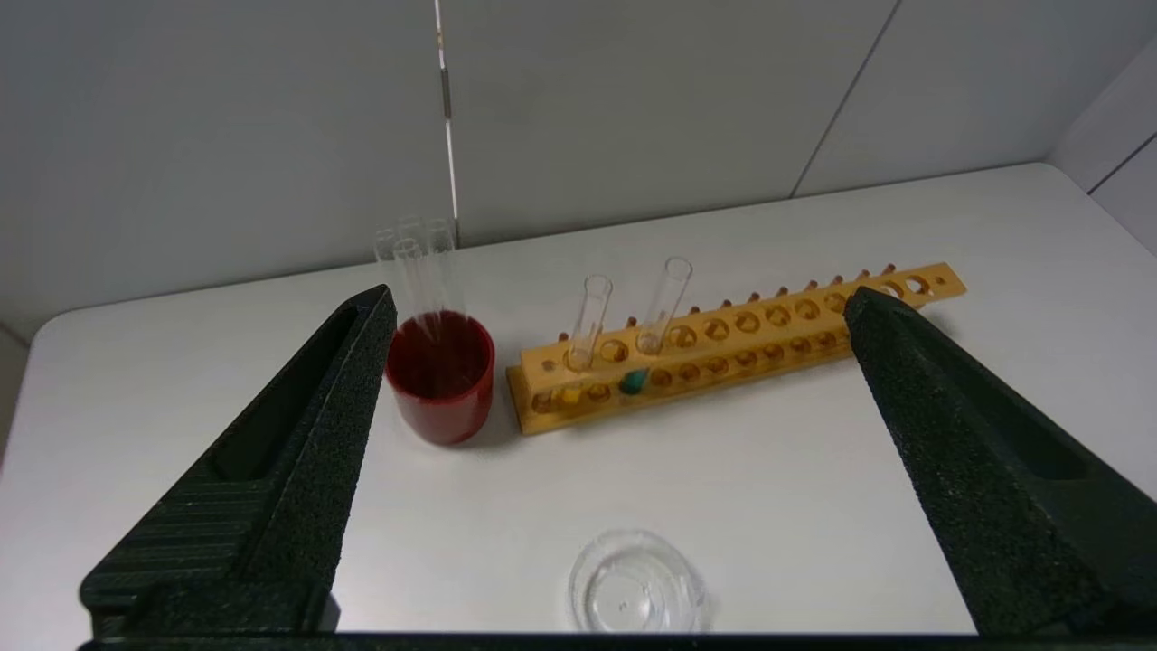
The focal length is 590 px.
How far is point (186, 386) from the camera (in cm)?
49.7
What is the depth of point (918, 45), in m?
0.559
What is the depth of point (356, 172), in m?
0.501
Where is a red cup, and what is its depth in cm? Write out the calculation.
Position in the image: (439, 367)
Edges: (434, 443), (443, 311)
Size in the image = sqrt((443 - 434)^2 + (443 - 311)^2) = 132 px
Real size ≈ 10.8 cm
Distance = focal length * real size / size in the image = 590 * 10.8 / 132 = 48.3 cm
